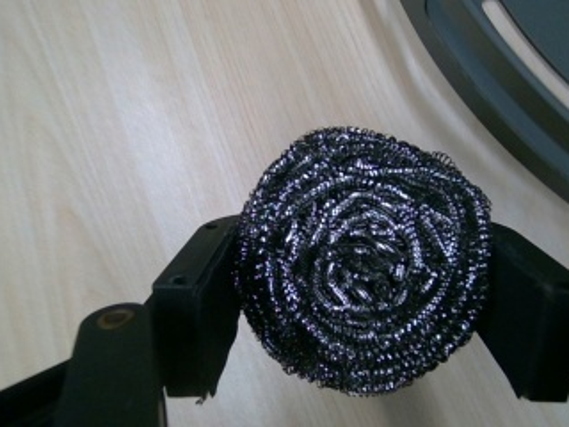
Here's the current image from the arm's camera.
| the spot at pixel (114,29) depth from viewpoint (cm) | 17.3 |
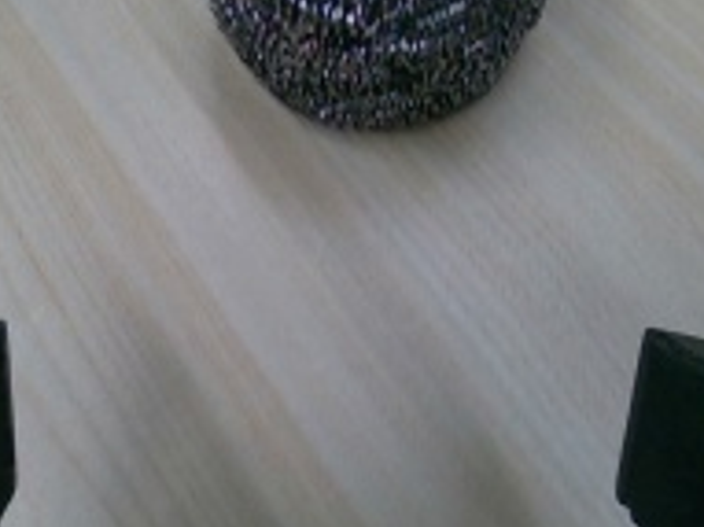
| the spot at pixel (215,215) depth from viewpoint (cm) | 14.2 |
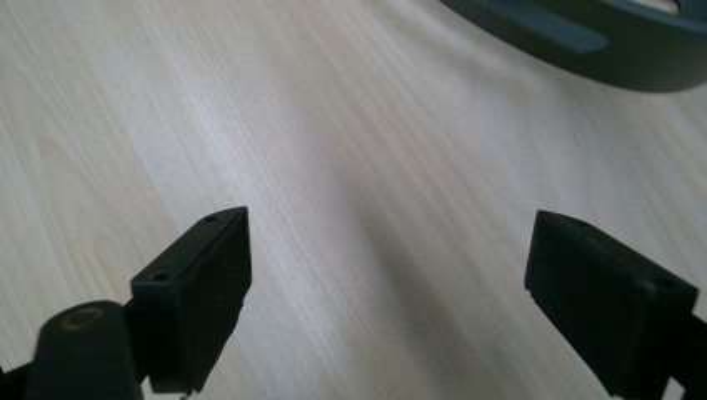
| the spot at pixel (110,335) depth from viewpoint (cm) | 5.4 |
